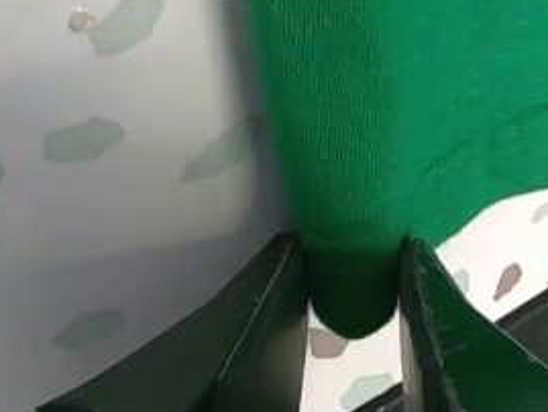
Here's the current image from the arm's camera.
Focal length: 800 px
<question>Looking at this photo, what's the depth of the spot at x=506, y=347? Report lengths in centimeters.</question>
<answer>9.0 cm</answer>
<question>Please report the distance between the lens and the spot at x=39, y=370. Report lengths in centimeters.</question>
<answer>14.1 cm</answer>
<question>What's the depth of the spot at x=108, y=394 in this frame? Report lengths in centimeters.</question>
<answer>8.1 cm</answer>
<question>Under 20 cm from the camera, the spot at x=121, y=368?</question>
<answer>Yes</answer>
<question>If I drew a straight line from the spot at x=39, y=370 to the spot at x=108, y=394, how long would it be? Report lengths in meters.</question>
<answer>0.065 m</answer>
